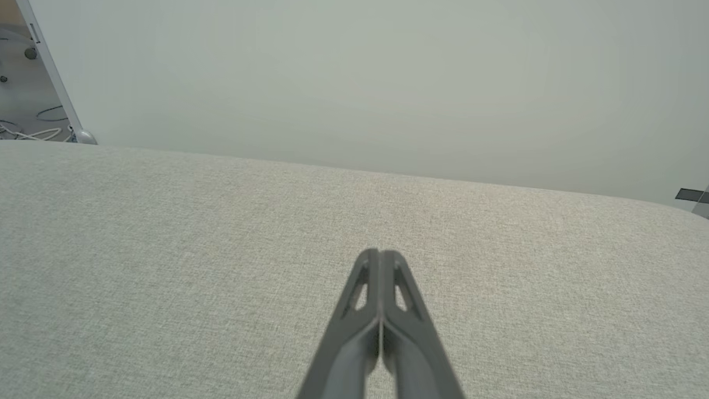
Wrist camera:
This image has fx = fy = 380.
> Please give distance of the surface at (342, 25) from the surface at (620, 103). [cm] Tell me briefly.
Measured in 3D, the distance from the surface at (342, 25) to the surface at (620, 103) is 42 cm.
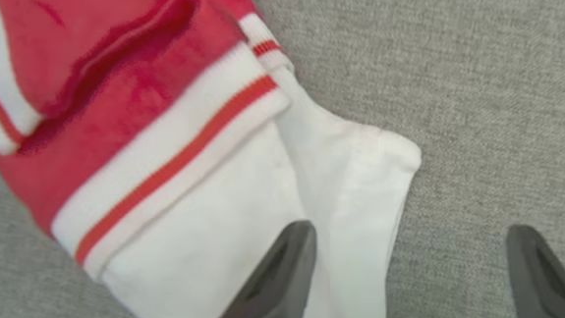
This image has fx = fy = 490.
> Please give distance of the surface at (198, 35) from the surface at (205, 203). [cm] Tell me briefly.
Measured in 3D, the distance from the surface at (198, 35) to the surface at (205, 203) is 3 cm.
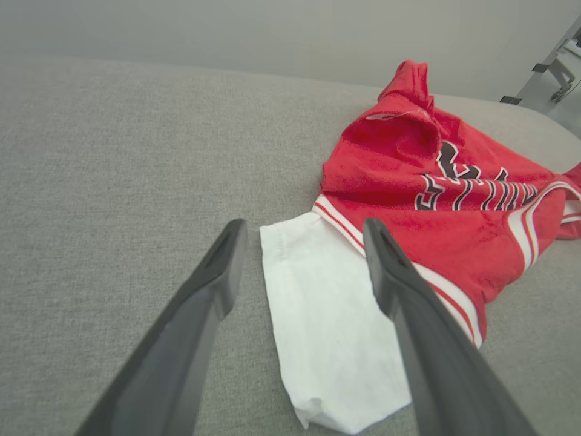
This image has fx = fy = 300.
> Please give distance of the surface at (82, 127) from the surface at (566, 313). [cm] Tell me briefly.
Measured in 3D, the distance from the surface at (82, 127) to the surface at (566, 313) is 43 cm.
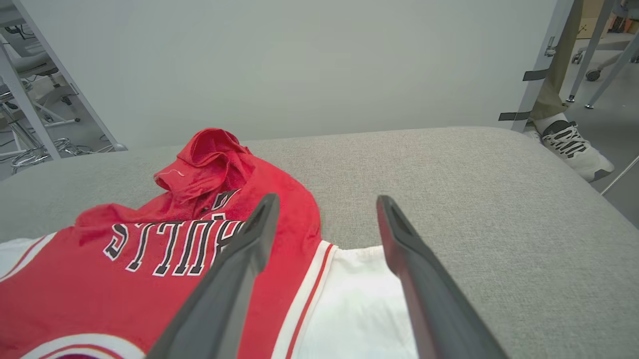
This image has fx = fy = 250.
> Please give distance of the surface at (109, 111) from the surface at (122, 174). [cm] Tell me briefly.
Measured in 3D, the distance from the surface at (109, 111) to the surface at (122, 174) is 50 cm.
